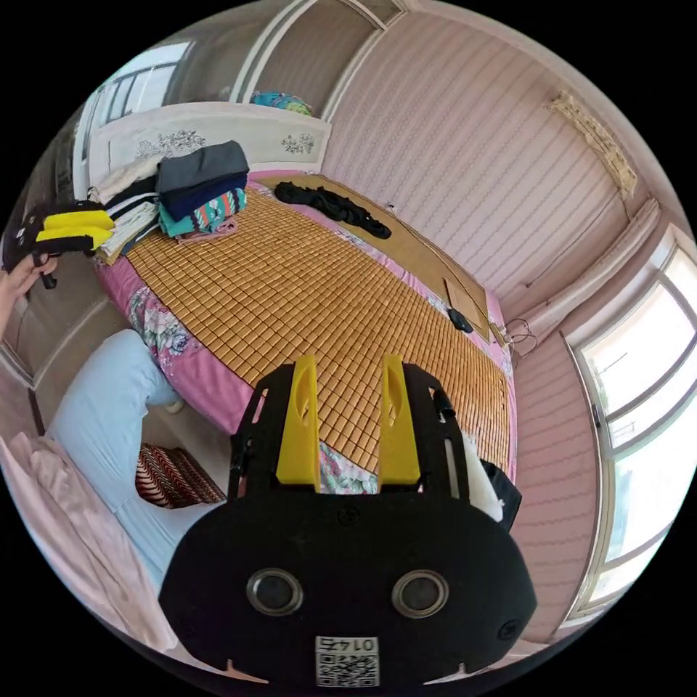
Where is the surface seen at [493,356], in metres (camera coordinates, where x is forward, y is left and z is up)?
(1.164, -0.950, -0.004)

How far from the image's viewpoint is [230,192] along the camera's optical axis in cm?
54.2

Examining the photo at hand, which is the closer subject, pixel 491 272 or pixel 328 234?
pixel 328 234

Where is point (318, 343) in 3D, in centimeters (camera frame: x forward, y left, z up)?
(63.0, 10.3, 3.9)

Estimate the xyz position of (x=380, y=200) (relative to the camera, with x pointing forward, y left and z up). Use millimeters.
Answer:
(1689, -291, 1553)

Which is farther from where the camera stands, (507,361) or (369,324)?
(507,361)

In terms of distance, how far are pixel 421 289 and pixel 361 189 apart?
1.433m

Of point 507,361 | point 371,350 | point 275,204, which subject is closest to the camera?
point 371,350

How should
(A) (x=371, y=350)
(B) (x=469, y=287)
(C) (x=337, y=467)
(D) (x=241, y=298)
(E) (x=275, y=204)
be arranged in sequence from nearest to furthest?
(C) (x=337, y=467)
(D) (x=241, y=298)
(A) (x=371, y=350)
(E) (x=275, y=204)
(B) (x=469, y=287)

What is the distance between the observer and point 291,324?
62.0cm

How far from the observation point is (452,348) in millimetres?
967

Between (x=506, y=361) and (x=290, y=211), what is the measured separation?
174.7 centimetres

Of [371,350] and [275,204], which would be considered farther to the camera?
[275,204]

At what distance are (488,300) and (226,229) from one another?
2.165 m

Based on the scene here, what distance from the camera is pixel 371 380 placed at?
645mm

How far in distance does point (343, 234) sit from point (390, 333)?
703 mm

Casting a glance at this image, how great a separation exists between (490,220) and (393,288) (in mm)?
1503

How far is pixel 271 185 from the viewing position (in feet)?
3.583

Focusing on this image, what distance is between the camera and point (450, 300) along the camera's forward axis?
1234 millimetres

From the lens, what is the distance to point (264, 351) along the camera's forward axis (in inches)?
21.07

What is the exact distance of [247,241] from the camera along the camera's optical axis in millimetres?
720

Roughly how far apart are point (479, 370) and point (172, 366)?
132.1 centimetres

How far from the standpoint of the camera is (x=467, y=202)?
4.542 feet
